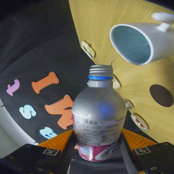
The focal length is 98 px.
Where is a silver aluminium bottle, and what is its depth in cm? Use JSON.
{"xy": [98, 109], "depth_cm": 9.3}
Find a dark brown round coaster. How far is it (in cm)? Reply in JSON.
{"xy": [161, 95], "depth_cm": 28.2}
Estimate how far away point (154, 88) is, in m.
0.302
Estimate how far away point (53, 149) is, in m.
0.077
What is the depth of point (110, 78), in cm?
10.3
